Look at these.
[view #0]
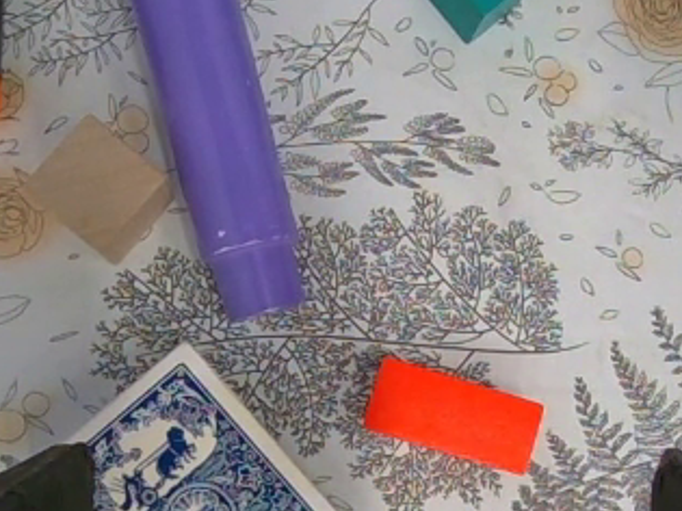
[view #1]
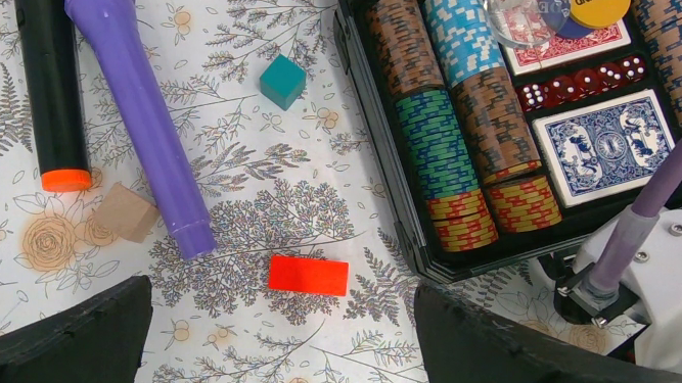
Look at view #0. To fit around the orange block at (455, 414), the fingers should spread 2.5 centimetres.
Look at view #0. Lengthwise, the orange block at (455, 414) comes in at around 5.6 centimetres.
